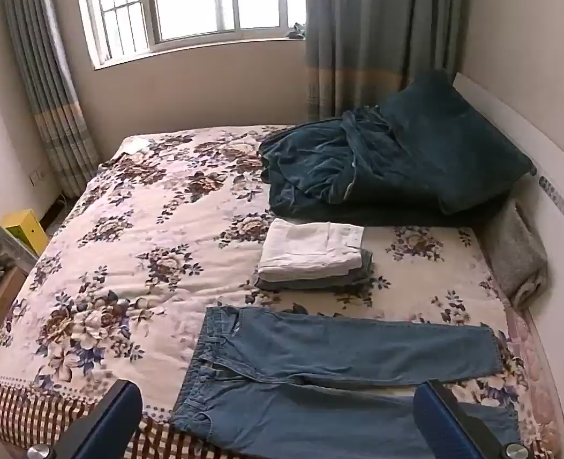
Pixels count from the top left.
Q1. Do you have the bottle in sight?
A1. no

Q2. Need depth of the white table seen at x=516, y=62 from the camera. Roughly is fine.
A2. I don't see the white table anywhere in the frame.

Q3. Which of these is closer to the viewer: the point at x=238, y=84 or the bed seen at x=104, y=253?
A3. the bed seen at x=104, y=253

